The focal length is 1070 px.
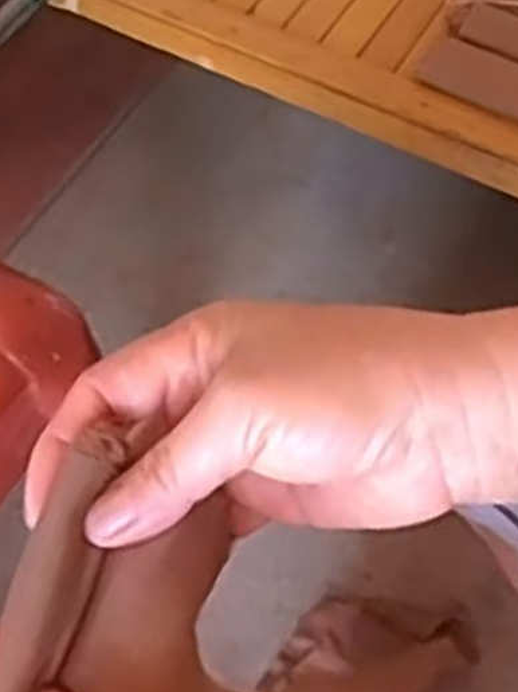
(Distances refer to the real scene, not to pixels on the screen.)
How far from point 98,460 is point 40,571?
32 mm

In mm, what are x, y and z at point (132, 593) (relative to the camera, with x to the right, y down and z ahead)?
(-34, 66, 308)

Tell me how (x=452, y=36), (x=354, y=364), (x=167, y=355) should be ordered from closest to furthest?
(x=354, y=364), (x=167, y=355), (x=452, y=36)

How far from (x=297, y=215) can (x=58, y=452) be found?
25.89 inches

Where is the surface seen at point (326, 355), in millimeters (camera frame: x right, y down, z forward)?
(19, 2, 295)

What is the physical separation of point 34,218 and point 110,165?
0.08 metres

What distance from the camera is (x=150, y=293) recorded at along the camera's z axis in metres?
0.90

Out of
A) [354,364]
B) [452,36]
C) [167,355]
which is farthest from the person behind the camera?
[452,36]

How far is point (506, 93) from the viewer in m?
0.59

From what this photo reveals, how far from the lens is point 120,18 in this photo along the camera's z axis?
0.67 m

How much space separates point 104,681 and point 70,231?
0.66m

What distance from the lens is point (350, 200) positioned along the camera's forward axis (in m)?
0.94

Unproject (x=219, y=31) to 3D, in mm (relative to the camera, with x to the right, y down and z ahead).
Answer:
(-25, -193, 642)

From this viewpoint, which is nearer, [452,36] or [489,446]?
[489,446]

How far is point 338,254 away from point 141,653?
64.4cm

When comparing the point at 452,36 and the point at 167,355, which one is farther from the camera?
the point at 452,36

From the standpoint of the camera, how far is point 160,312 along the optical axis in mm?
888

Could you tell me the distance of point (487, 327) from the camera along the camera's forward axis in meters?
0.30

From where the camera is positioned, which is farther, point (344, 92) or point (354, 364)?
point (344, 92)

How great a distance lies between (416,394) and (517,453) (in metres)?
0.04

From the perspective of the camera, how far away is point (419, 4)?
2.103 ft

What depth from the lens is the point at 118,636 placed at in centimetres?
30.4

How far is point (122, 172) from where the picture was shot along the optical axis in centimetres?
94.9
